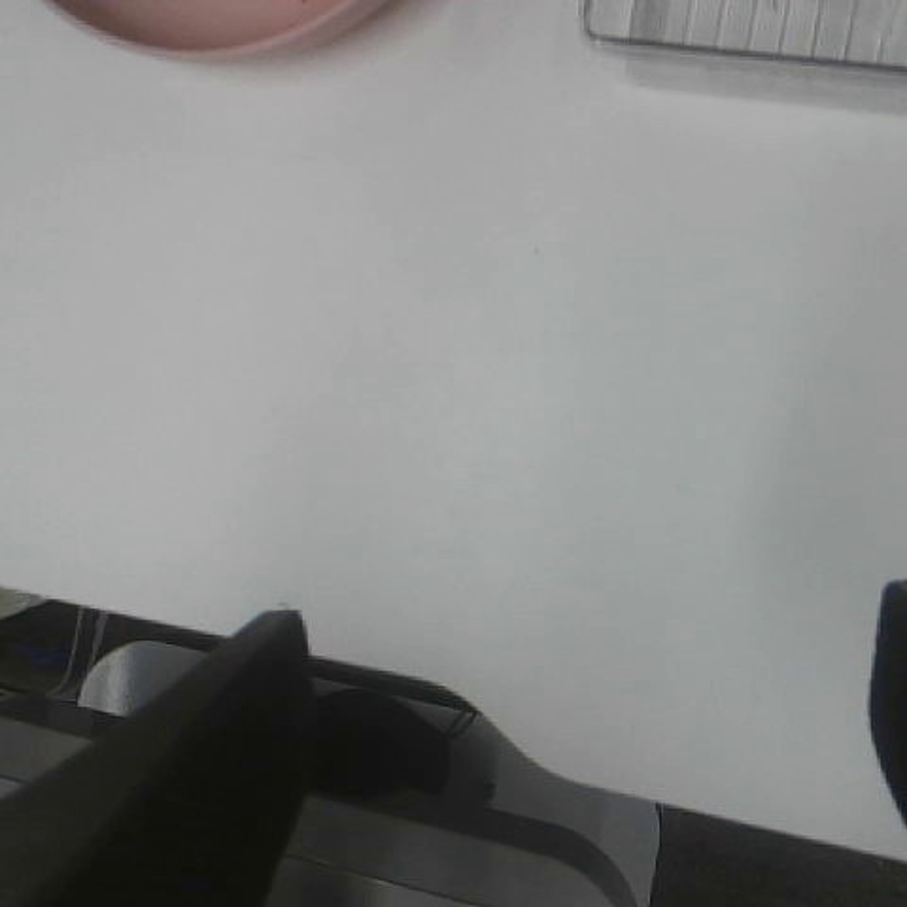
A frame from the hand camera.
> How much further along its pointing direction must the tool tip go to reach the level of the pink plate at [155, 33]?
Roughly 0.281 m ahead of the tips.
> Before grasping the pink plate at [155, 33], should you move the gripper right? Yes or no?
No.
